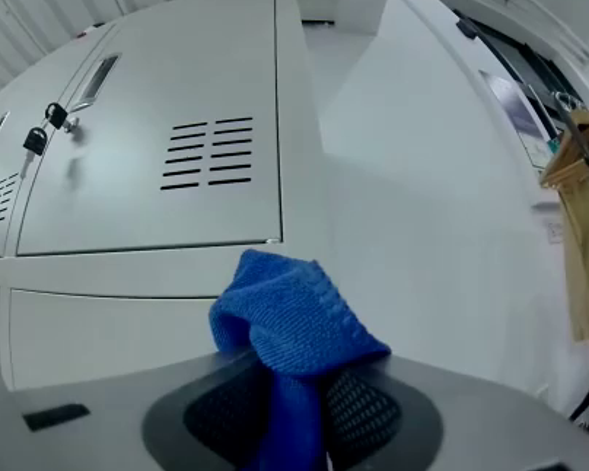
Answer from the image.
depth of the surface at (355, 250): 22.9 in
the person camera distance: No person in view
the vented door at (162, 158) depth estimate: 5.8 in
